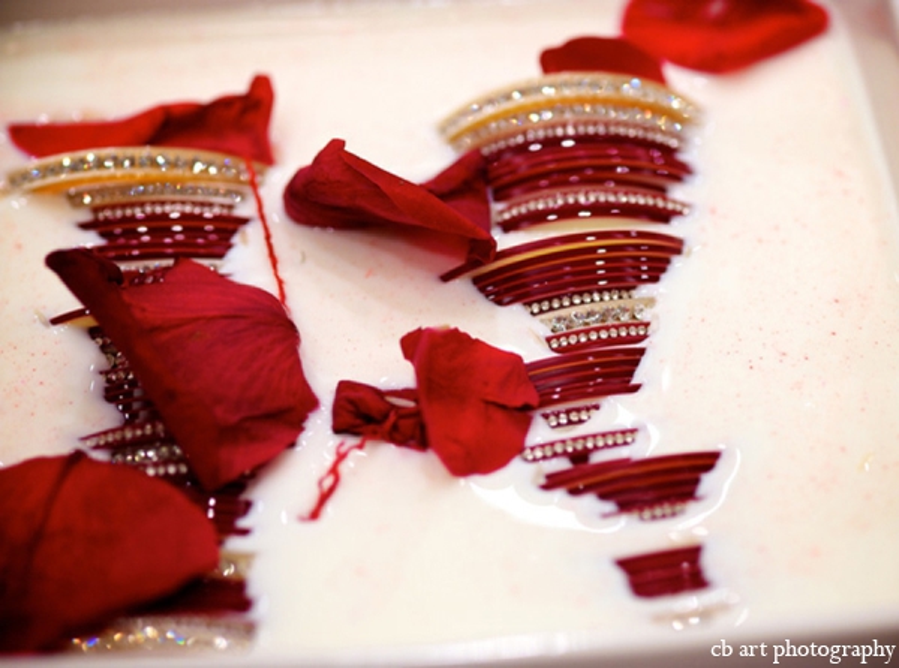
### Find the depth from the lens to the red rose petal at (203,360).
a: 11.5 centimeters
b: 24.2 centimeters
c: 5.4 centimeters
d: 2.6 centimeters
b

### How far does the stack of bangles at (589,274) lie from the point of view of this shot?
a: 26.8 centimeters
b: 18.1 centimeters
a

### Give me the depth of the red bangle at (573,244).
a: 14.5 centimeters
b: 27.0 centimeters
b

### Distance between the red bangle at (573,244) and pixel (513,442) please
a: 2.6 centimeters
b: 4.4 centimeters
b

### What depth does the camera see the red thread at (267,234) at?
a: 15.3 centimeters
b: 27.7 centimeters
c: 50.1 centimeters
b

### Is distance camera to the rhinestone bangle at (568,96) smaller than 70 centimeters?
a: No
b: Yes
b

